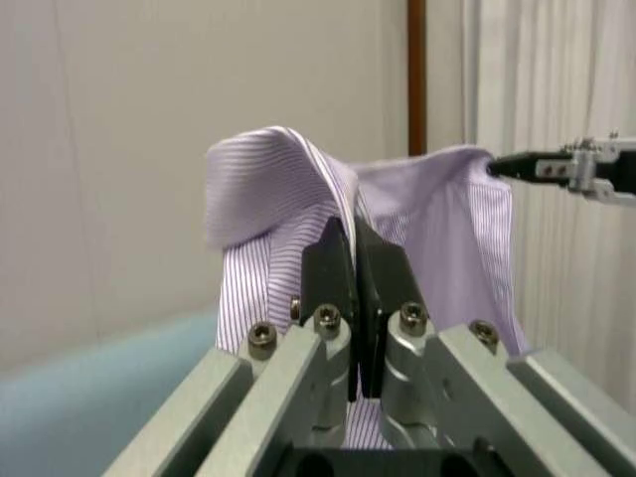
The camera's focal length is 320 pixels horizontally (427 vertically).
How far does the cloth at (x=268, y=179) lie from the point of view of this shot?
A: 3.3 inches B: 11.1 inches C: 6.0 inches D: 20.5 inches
C: 6.0 inches
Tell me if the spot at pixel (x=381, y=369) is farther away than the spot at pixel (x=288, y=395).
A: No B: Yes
B: Yes
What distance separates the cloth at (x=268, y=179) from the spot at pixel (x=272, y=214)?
0.6 inches
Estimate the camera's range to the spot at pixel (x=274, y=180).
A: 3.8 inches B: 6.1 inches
B: 6.1 inches
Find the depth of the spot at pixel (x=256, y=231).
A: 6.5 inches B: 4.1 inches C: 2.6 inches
A: 6.5 inches
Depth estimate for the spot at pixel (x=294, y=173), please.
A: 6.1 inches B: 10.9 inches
A: 6.1 inches
